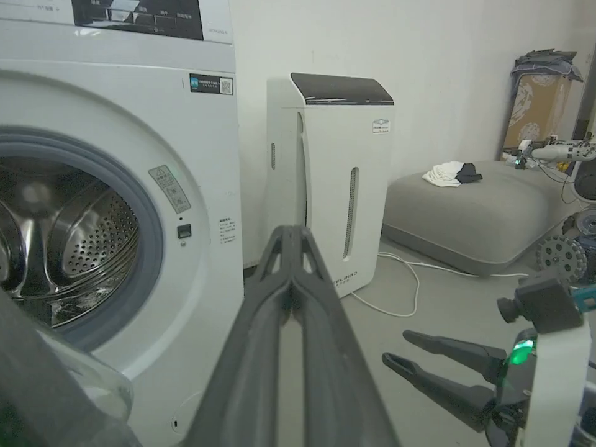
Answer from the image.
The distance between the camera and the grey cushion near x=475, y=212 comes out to 115.3cm.
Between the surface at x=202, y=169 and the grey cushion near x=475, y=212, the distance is 107.7cm.
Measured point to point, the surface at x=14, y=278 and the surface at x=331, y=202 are 80.1cm apart.
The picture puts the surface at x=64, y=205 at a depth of 68.0cm.
